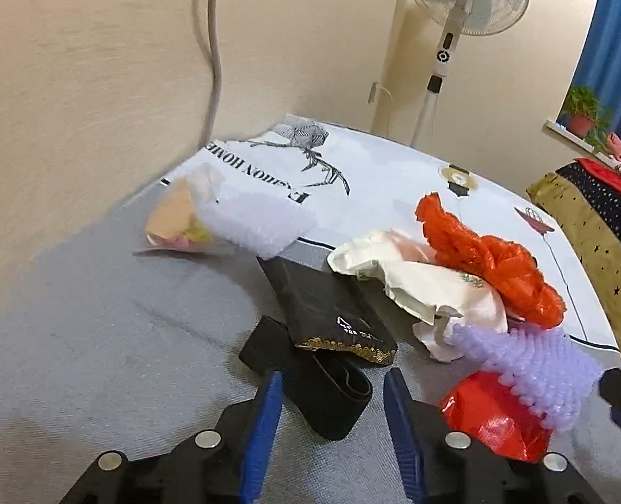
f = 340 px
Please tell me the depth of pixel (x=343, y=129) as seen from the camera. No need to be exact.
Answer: Around 53cm.
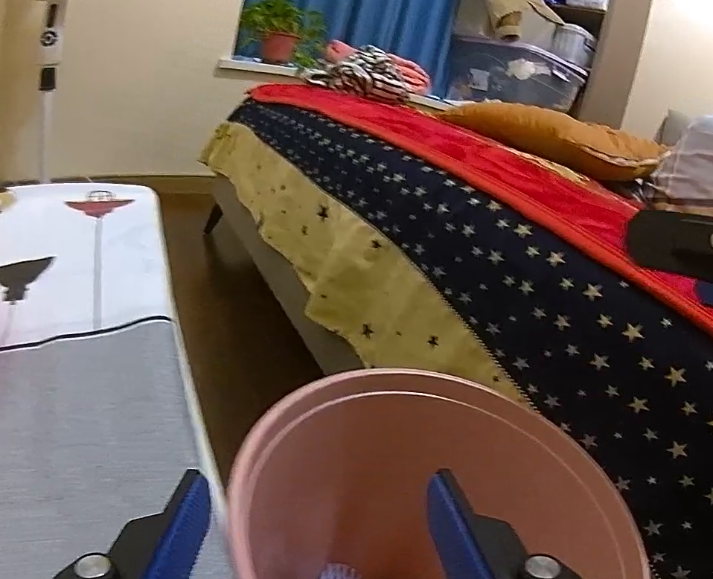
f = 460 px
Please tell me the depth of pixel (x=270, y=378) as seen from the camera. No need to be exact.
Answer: Around 87cm.
